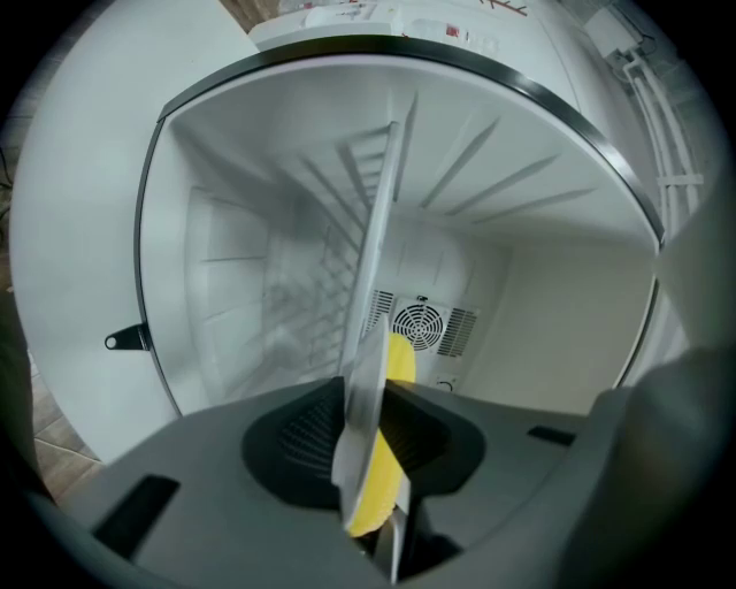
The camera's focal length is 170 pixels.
The straight-line distance between the point at (263, 221) and the round fan vent near (420, 326) is 28.1 cm.
The straight-line distance between the point at (436, 374) and the point at (430, 181) is 30.9 cm.
The straight-line distance between the point at (309, 226) and the point at (358, 194) is 9.6 cm.
The straight-line distance between the point at (332, 197) and the point at (224, 308) is 21.5 cm.
Of the round fan vent near (420, 326) and the point at (358, 194), the more distant from the viewpoint is the round fan vent near (420, 326).
The point at (332, 197) appears at a camera distance of 23.9 cm.
